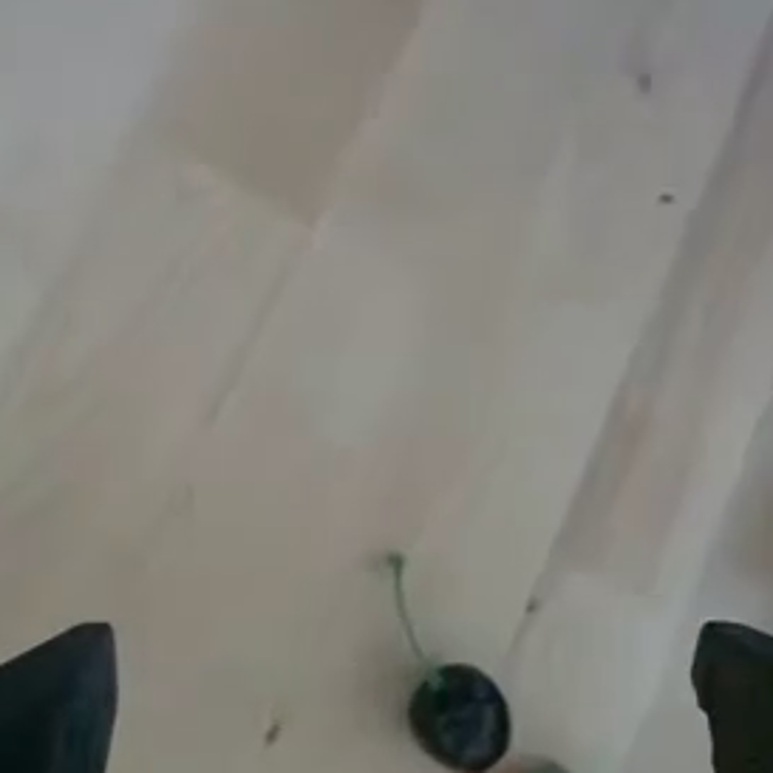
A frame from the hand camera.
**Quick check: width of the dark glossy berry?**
~0.024 metres

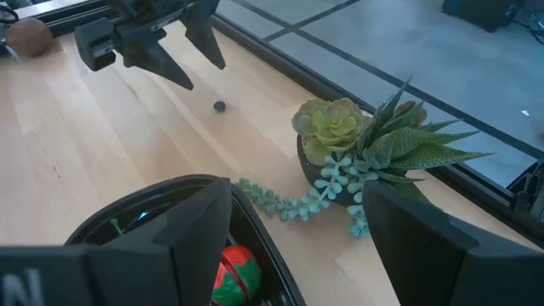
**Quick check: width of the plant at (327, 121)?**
~0.059 metres

